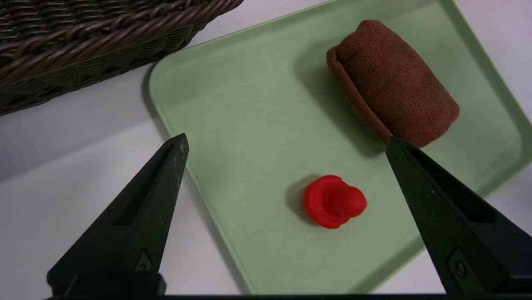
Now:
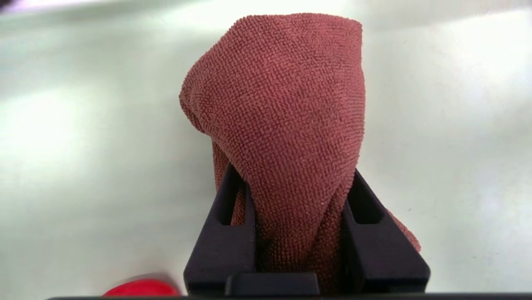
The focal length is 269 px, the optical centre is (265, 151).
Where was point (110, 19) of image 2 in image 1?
[243, 39]
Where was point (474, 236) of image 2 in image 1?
[463, 114]
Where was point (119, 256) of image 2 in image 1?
[293, 175]
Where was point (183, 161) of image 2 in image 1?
[309, 109]
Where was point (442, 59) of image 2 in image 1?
[411, 30]
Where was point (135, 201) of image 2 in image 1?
[291, 138]
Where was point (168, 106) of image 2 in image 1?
[290, 80]
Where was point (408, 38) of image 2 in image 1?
[392, 23]
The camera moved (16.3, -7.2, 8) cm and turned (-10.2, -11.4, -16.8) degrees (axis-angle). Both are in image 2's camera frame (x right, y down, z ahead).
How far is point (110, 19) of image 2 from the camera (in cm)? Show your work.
In image 1: (243, 39)
Lens distortion: small
Without the rotation = (243, 39) rotated by (10.2, 11.4, 16.8) degrees = (342, -18)
Disparity in x = 342 - 110 = 232 px
Pixels from centre = 342 - 265 = 77 px
Depth = (focal length * move right - pixels from centre * move ahead) / disparity = (269 * 16.3 - 77 * 8) / 232 = (4384.7 - 616) / 232 = 3768.7 / 232 = 16.2 cm
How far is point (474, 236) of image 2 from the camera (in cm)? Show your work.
In image 1: (463, 114)
Lens distortion: small
Without the rotation = (463, 114) rotated by (10.2, 11.4, 16.8) degrees = (578, 134)
Disparity in x = 578 - 474 = 104 px
Pixels from centre = 578 - 265 = 313 px
Depth = (focal length * move right - pixels from centre * move ahead) / disparity = (269 * 16.3 - 313 * 8) / 104 = (4384.7 - 2504) / 104 = 1880.7 / 104 = 18.1 cm
